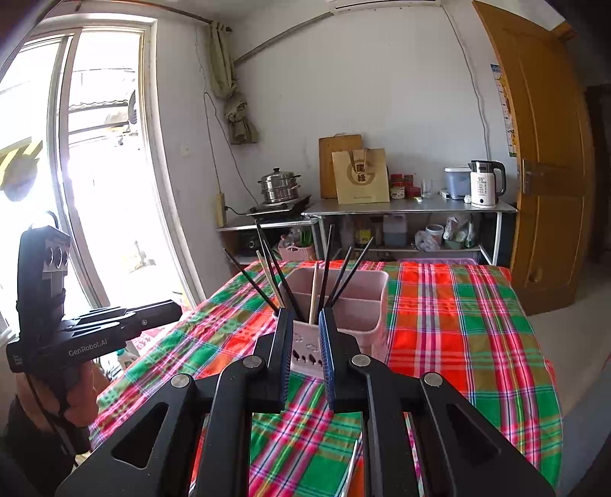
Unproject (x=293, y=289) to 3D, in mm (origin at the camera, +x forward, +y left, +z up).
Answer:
(358, 16, -50)

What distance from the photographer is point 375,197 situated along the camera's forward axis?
1.296m

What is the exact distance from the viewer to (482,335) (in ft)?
0.994

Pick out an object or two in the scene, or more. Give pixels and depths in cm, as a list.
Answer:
- utensil holder (366, 305): 29.1 cm

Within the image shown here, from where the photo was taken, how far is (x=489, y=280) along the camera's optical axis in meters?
0.432

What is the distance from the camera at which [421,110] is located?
1170 millimetres

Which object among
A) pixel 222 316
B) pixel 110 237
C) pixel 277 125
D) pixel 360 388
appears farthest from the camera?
pixel 110 237

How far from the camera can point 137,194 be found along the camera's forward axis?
8.468 ft

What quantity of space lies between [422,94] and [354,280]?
1511mm

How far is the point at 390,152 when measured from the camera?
1.379 metres

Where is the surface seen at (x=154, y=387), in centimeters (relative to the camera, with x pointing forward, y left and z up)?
(31.9, 27.5, -24.1)

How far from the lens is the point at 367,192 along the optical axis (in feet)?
4.260

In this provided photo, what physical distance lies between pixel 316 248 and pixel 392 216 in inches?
21.32

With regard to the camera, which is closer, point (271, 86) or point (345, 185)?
point (345, 185)

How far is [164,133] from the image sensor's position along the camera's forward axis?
109.3cm

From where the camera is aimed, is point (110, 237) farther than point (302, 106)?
Yes

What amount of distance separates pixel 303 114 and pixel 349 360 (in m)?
1.768

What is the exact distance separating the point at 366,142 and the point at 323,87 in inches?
20.35
